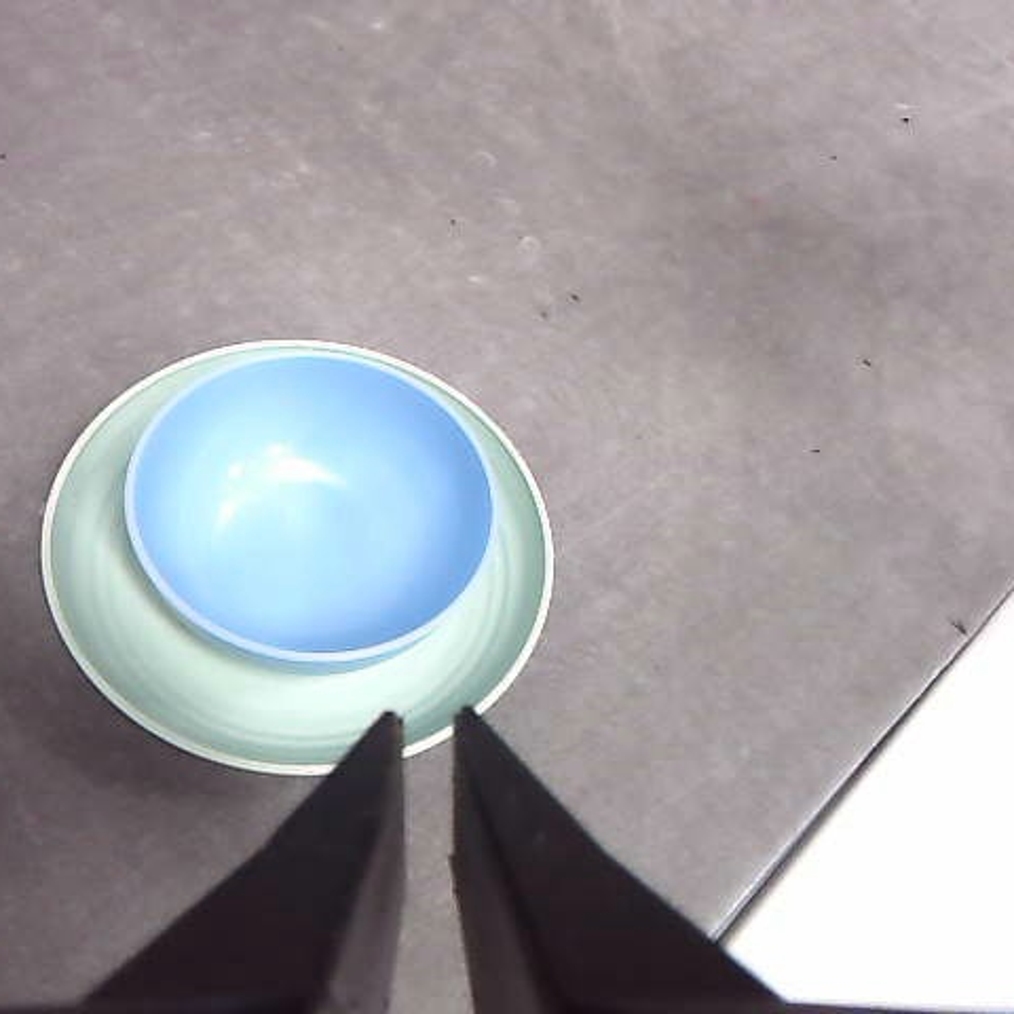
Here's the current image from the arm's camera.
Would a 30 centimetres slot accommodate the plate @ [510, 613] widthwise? Yes.
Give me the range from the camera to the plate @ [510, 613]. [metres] Approximately 0.383 metres.
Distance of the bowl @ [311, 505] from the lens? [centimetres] I'd estimate 40.7 centimetres.
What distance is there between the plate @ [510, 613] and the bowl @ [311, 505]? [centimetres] About 9.6 centimetres.
